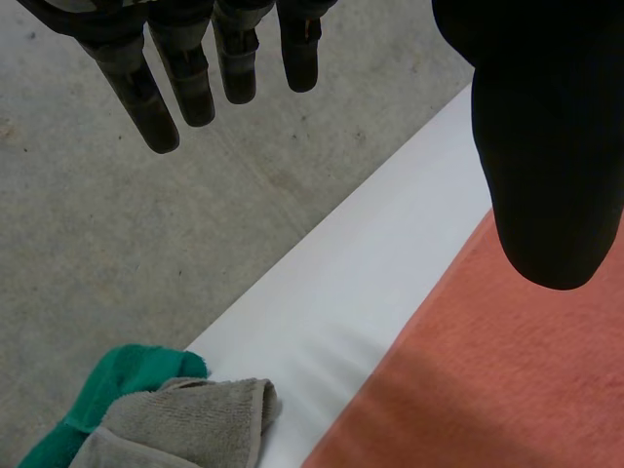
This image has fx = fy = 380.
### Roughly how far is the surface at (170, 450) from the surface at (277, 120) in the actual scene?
about 54.4 centimeters

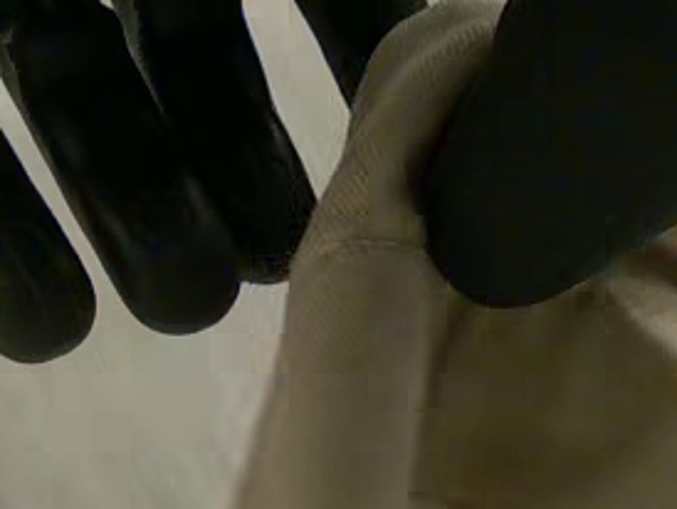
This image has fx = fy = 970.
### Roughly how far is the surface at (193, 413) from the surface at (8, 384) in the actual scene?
about 14.4 centimeters

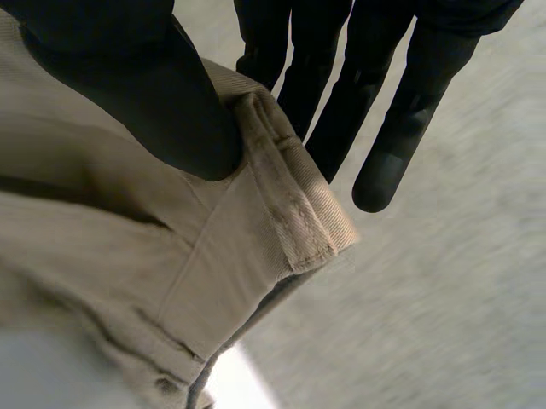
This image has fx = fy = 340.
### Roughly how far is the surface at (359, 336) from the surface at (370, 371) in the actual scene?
about 7.1 centimeters

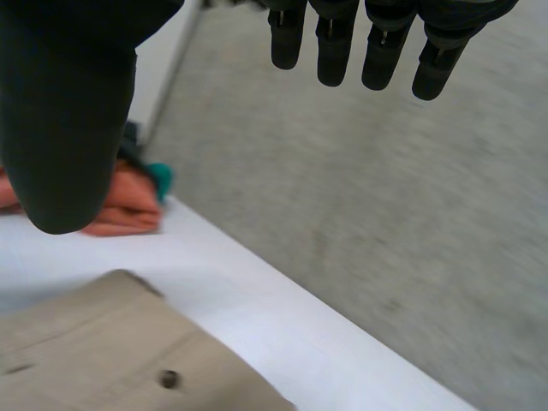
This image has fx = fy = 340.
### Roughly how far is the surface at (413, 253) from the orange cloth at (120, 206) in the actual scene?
about 52.4 centimeters

